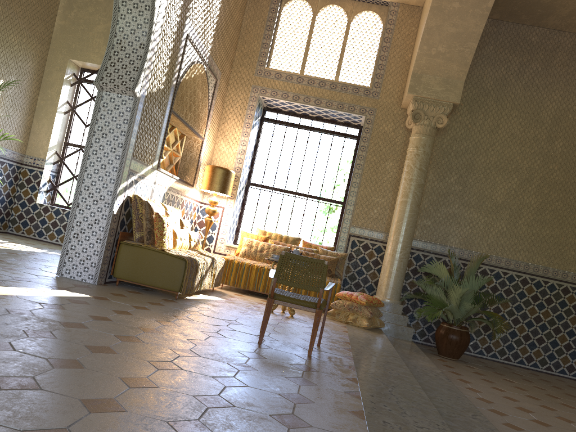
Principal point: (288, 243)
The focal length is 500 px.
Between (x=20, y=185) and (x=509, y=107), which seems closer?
(x=509, y=107)

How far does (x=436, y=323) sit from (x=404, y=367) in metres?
5.93

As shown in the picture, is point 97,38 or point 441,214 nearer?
point 441,214

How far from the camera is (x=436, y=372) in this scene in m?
8.04

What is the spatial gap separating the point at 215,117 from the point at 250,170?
192 cm

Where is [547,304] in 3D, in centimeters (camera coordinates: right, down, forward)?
(633, 149, 1218)

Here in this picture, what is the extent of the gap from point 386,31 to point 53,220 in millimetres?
10065

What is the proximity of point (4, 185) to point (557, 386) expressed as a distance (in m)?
14.0

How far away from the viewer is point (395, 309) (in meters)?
11.5

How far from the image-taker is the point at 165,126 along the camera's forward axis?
31.1 ft

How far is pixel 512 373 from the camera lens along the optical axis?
10939 millimetres

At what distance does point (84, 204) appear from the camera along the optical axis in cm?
808

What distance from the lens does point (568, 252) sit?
39.9 ft

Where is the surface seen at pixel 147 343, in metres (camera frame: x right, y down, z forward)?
(-1.42, 1.01, 5.03)

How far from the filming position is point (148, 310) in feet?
22.6

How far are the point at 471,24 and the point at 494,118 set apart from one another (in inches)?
107

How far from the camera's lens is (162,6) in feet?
27.1

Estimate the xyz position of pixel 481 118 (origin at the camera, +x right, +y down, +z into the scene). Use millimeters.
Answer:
(4840, -3133, 12440)

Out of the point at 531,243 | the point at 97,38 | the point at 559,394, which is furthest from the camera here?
the point at 97,38

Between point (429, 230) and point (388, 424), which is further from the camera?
point (429, 230)

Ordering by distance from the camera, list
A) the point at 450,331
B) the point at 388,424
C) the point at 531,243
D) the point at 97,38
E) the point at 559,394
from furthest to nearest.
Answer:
1. the point at 97,38
2. the point at 531,243
3. the point at 450,331
4. the point at 559,394
5. the point at 388,424

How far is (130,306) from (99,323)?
1369 millimetres

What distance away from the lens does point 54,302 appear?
19.8ft
